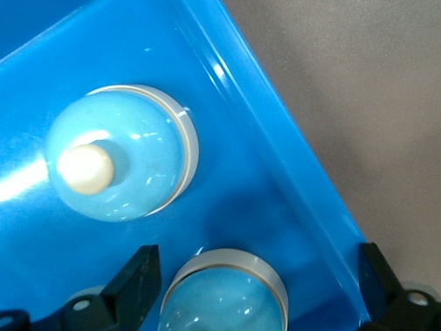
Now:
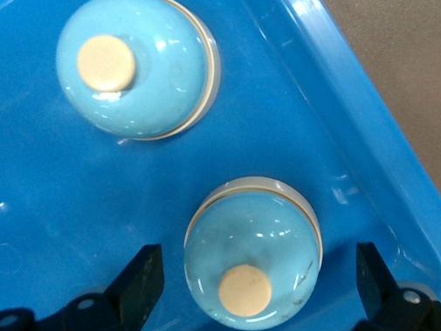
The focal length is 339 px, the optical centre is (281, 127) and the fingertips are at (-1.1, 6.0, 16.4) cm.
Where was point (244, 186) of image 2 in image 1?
[215, 262]
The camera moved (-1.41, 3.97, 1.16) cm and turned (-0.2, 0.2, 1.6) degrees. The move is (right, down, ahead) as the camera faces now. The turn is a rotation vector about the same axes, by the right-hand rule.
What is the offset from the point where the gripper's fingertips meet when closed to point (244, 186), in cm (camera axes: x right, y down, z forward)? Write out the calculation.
Same point in image 1: (215, 262)
Lens distortion: small
With the camera's turn undone = (215, 262) rotated by (0.2, -0.2, -1.6) degrees = (218, 263)
Shift in y = 263 - 186 = 77 px
Pixels from centre = 263 - 127 = 136 px
Depth = (focal length * move down - pixels from centre * move ahead) / shift = (339 * 3.97 - 136 * 1.16) / 77 = (1345.83 - 157.76) / 77 = 1188.07 / 77 = 15.4 cm
Right of the camera = (x - centre x) * depth / focal length = (244 - 281) * 15.4 / 339 = -1.7 cm
Down from the camera = (y - centre y) * depth / focal length = (186 - 127) * 15.4 / 339 = 2.7 cm
Offset = (right, down, depth) - fingertips = (-1.7, 2.7, 15.4) - (-1.1, 6.0, 16.4) = (-0.6, -3.3, -1.0) cm
If I closed now, would that point be between the fingertips? no
